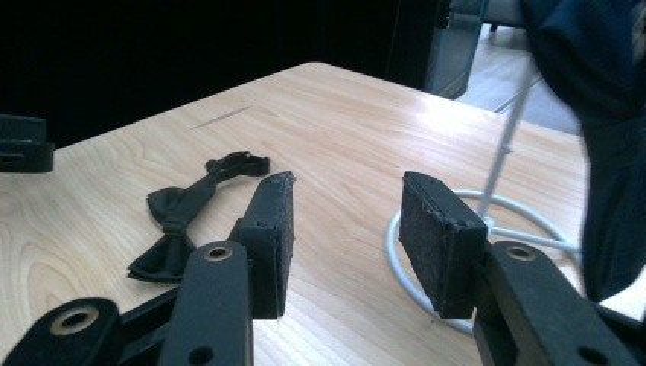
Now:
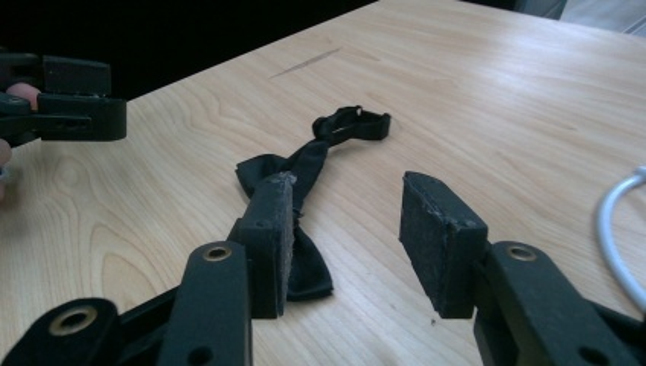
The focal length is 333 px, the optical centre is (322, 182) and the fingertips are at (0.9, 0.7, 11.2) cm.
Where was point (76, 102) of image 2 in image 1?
[12, 144]
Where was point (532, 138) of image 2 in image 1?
[368, 173]
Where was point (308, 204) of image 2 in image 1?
[200, 223]
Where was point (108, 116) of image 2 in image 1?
[39, 154]
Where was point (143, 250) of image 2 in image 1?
[66, 260]
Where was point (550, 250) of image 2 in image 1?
[358, 245]
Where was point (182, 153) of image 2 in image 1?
[106, 188]
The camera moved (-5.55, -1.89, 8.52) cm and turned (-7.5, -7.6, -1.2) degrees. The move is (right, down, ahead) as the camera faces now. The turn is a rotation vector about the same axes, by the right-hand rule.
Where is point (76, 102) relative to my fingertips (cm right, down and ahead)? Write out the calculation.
Same point in image 1: (12, 144)
Lens distortion: small, but the shift is too small to rely on once the turn is undone
Estimated depth ≈ 17.0 cm
Right of the camera = (x - centre x) × depth / focal length = (76 - 322) × 17.0 / 333 = -12.6 cm
Down from the camera = (y - centre y) × depth / focal length = (102 - 182) × 17.0 / 333 = -4.1 cm
Offset = (right, down, depth) - fingertips = (-12.6, -4.1, 17.0) - (0.9, 0.7, 11.2) = (-13.5, -4.8, 5.8) cm
Between the fingers? no
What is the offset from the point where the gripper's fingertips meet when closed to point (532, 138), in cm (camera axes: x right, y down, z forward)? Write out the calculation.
Same point in image 1: (368, 173)
Lens distortion: small
Without the rotation = (368, 173) rotated by (7.5, 7.6, 1.2) degrees = (416, 130)
Parallax in x = 416 - 532 = -116 px
Pixels from centre = 416 - 322 = 94 px
Depth = (focal length × move right - pixels from centre × move ahead) / parallax = (333 × (-5.55) - 94 × 8.52) / (-116) = (-1848.15 - 800.88) / (-116) = -2649.03 / (-116) = 22.8 cm
Right of the camera ≈ 14.6 cm
Down from the camera ≈ -3.1 cm
Offset = (right, down, depth) - fingertips = (14.6, -3.1, 22.8) - (0.9, 0.7, 11.2) = (13.7, -3.8, 11.6) cm
Between the fingers? no
